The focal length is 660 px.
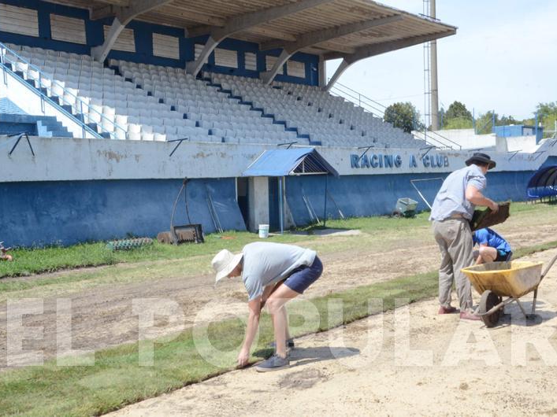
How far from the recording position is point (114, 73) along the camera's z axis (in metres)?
26.5

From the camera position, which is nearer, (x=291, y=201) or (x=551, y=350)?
(x=551, y=350)

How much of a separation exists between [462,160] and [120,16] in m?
18.7

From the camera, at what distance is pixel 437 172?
32.1 meters

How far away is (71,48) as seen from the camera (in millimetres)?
26550

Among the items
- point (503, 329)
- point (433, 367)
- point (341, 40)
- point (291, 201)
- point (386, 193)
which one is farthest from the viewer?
point (341, 40)

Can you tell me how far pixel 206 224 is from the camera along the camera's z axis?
66.9 feet

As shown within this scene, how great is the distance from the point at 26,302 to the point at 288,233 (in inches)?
460

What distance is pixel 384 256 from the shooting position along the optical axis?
15.2m

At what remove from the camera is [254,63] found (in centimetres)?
3529

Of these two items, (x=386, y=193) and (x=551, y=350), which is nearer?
(x=551, y=350)

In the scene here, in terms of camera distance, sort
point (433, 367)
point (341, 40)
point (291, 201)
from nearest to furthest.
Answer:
point (433, 367) → point (291, 201) → point (341, 40)

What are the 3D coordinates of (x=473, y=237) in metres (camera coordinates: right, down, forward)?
(2.58, 0.38, 8.73)

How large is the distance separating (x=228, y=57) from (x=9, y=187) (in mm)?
19737

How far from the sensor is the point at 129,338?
8202 millimetres

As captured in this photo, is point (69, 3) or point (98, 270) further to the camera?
point (69, 3)

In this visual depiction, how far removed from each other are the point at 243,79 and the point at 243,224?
558 inches

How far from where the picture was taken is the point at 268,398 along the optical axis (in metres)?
5.88

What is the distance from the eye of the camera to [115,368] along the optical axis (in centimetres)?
680

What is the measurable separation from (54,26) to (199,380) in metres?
23.0

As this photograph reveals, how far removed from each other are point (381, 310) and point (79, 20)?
2220 centimetres

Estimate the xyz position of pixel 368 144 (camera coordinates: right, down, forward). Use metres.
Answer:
(4.44, -3.18, 32.65)

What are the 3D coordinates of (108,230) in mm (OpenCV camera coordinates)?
(-4558, 601, 17739)
